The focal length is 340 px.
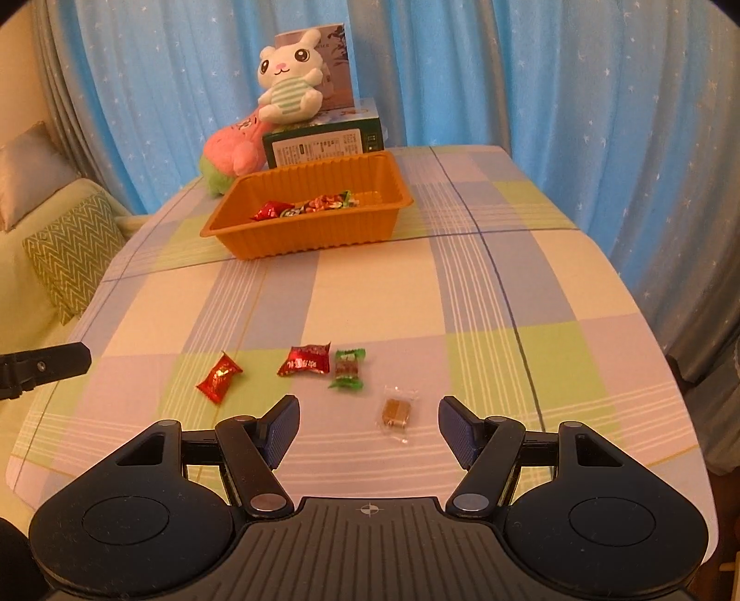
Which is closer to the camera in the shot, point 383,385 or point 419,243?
point 383,385

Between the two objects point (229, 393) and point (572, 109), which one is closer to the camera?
point (229, 393)

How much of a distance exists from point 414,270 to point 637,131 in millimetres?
756

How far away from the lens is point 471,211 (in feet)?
1.600

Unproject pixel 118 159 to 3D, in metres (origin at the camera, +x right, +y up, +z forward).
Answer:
(-1.054, 0.674, 1.054)

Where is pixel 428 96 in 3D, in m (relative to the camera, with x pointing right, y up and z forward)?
(0.149, 0.565, 0.740)

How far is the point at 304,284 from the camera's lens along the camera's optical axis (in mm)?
412

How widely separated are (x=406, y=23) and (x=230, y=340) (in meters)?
0.759

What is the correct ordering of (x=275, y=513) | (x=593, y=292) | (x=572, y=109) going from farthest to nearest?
(x=572, y=109)
(x=593, y=292)
(x=275, y=513)

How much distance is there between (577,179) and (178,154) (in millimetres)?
1283

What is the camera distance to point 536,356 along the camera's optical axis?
11.79 inches

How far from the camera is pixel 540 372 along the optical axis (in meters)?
0.287

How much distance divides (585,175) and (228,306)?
0.837 meters

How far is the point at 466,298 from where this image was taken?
0.364 metres

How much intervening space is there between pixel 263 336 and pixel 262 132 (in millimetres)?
479

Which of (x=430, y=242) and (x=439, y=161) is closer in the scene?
(x=430, y=242)

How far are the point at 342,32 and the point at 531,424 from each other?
0.688 metres

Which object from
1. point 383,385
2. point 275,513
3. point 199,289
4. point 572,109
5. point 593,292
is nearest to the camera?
point 275,513

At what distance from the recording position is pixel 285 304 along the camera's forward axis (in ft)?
1.281

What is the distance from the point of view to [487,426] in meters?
0.094

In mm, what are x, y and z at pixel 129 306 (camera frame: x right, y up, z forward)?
(-360, 20, 430)

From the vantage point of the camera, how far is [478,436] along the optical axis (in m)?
0.094

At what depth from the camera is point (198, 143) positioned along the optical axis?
95.4cm
